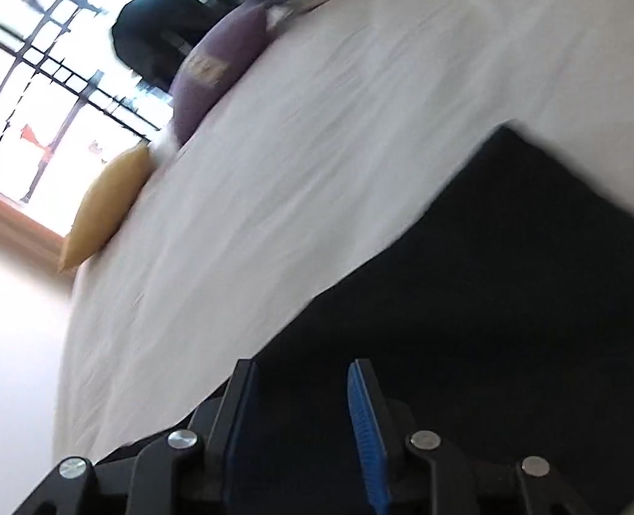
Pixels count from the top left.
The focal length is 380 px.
(1) Could you work out the distance between point (466, 274) and the pants at pixel (514, 314)?
(1) 238 millimetres
(2) 30 millimetres
(3) 120 millimetres
(4) 60 millimetres
Solution: 2
(2) How far is the pants at pixel (514, 314) from me, looking through this camera?
(1) 212 millimetres
(2) 105 millimetres
(3) 149 millimetres
Solution: 3
(3) Please tell me the depth of point (27, 457) as seen from the camera.
(1) 875 millimetres
(2) 4258 millimetres
(3) 2512 millimetres
(4) 1482 millimetres
Solution: 1
